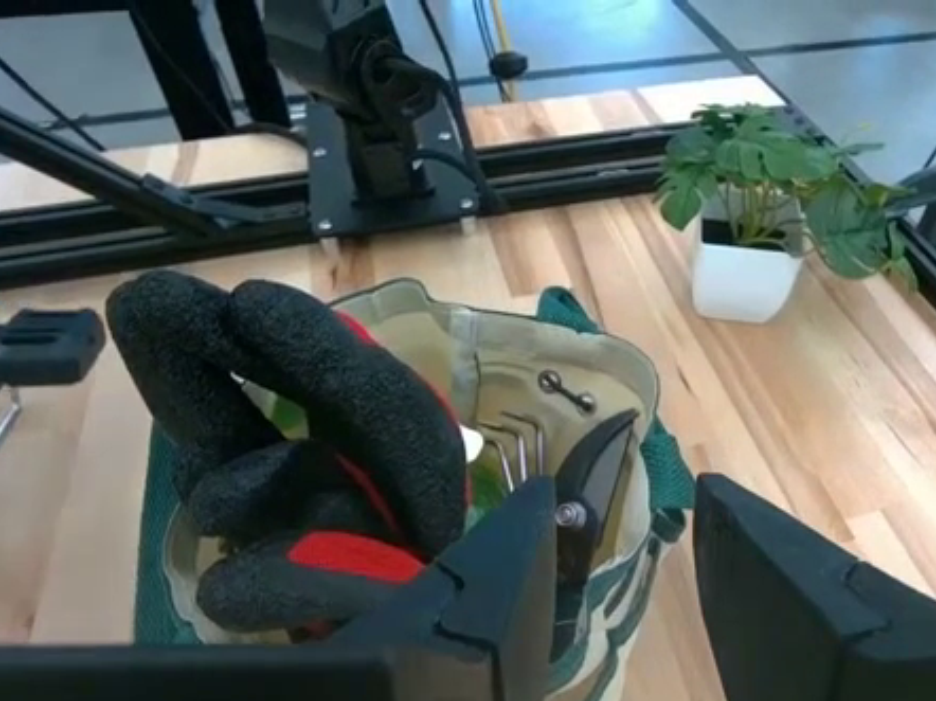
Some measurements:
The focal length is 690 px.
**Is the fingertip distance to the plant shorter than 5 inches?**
nope

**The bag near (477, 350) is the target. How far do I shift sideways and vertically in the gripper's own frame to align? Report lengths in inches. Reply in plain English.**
The in-plane displacement from the gripper axis to the bag near (477, 350) amounts to 1.9 inches left and 1.2 inches down.

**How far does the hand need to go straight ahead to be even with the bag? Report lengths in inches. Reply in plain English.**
Counting only the direction the gripper points, the bag is ahead of the jaw tips by 7.0 inches.

